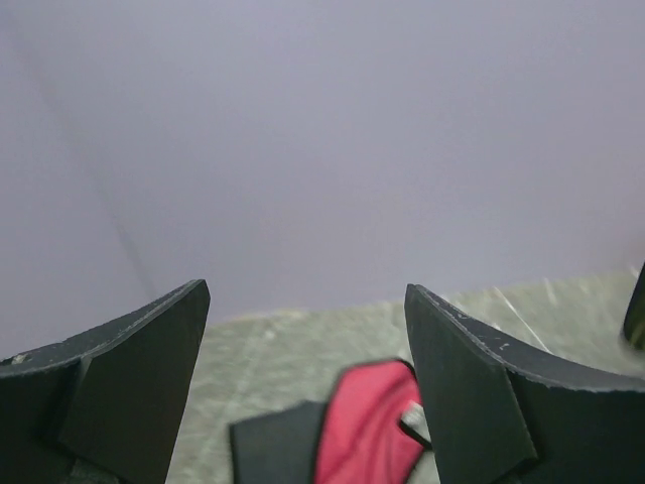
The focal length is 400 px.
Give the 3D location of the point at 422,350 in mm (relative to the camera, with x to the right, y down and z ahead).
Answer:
(32, 33, 123)

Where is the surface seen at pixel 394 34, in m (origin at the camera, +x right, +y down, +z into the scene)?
(0.087, -0.247, 0.461)

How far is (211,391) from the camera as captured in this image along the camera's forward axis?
1.954 feet

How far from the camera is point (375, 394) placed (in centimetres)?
52.6

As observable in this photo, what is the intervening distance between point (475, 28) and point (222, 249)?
1.517 ft

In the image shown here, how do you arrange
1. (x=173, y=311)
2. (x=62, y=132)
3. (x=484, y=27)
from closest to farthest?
(x=173, y=311)
(x=484, y=27)
(x=62, y=132)

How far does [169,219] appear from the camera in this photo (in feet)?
1.956

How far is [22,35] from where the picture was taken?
44.1 cm

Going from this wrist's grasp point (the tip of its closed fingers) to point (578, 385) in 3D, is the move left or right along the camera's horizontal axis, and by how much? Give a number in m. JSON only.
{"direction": "right", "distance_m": 0.038}

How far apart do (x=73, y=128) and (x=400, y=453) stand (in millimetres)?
582

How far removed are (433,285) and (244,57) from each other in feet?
1.539

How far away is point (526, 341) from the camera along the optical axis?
0.595 meters

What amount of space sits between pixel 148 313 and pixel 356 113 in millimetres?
457

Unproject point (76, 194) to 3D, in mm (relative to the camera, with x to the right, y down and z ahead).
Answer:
(-316, -65, 504)

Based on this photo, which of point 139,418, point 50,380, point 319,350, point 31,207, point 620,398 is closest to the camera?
point 620,398

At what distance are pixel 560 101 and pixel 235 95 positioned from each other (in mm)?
424

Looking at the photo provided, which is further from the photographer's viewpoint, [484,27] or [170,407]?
[484,27]

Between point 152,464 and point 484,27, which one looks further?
point 484,27

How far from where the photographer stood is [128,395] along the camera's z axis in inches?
3.56

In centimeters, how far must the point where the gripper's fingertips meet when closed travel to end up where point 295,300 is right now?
55.8

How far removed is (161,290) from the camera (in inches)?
26.61

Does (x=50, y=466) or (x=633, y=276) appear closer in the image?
(x=50, y=466)

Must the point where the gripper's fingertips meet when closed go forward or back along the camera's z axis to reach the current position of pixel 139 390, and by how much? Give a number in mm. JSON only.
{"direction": "back", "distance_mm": 53}

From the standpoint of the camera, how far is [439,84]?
496 millimetres

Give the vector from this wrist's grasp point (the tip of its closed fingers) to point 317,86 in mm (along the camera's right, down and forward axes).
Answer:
(2, -216, 343)

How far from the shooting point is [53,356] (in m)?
0.078

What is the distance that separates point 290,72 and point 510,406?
0.484m
